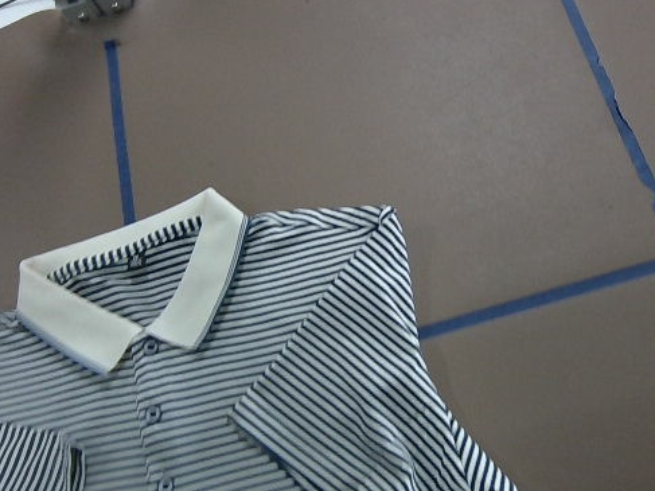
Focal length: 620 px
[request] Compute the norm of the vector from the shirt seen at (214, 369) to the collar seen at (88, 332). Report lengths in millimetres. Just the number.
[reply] 105
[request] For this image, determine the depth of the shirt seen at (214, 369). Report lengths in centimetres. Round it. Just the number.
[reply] 45
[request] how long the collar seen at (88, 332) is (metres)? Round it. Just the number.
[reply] 0.17
